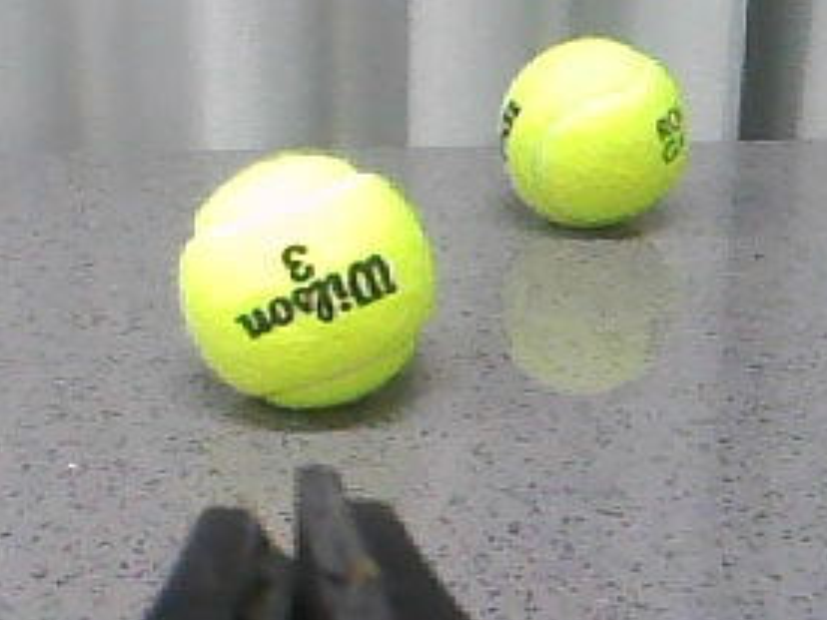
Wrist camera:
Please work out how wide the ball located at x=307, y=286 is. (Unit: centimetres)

6.5 cm.

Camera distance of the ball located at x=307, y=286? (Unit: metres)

0.358 m.

